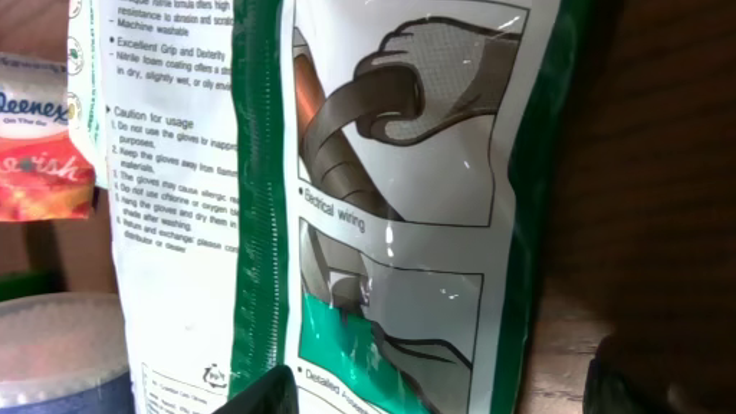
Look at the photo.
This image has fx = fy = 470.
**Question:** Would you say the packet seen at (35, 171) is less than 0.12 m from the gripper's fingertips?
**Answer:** no

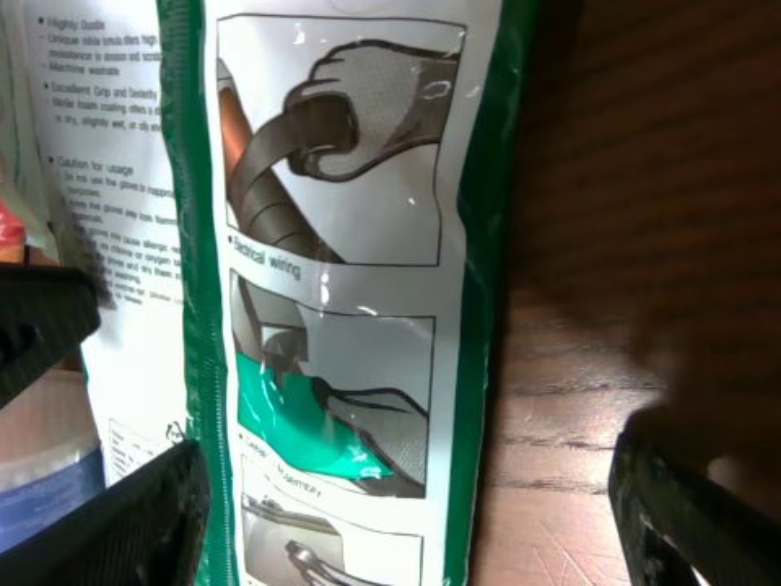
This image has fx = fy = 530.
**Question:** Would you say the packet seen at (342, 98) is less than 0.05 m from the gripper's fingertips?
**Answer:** no

